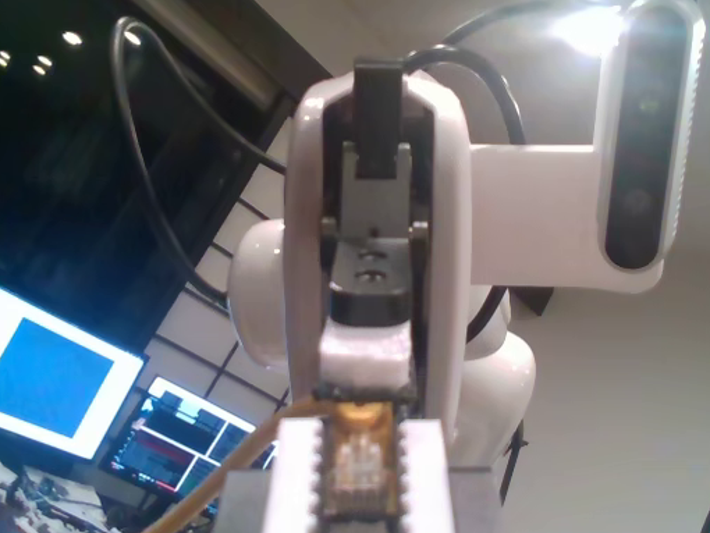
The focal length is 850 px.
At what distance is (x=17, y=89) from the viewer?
2.986 m

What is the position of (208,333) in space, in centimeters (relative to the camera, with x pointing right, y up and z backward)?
(-56.2, -25.5, -327.4)

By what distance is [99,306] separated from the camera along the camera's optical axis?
3154mm

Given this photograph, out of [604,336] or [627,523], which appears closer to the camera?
[627,523]

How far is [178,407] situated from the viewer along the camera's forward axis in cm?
281.1

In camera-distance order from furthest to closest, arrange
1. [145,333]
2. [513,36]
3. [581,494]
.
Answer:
1. [145,333]
2. [581,494]
3. [513,36]

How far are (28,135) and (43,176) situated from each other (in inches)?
5.81

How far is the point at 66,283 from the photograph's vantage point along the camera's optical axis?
3.089m

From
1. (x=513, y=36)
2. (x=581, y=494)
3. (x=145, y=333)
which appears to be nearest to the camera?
(x=513, y=36)

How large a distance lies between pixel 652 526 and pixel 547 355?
0.813 m

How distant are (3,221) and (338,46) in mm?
1315

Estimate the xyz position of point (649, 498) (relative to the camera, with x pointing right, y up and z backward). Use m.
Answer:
(0.948, -0.747, -2.746)

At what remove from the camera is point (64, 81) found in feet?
10.048

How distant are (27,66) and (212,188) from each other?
81.5 cm

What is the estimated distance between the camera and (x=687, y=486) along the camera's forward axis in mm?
2684

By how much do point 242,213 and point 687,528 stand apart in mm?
2010

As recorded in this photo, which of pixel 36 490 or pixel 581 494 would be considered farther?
pixel 581 494

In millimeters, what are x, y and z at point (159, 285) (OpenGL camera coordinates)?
(-746, -74, -3272)

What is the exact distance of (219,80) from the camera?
3.204 meters

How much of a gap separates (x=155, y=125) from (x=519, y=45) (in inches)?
57.13

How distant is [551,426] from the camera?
10.322ft

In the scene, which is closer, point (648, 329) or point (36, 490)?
point (36, 490)

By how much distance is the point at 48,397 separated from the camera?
89.07 inches
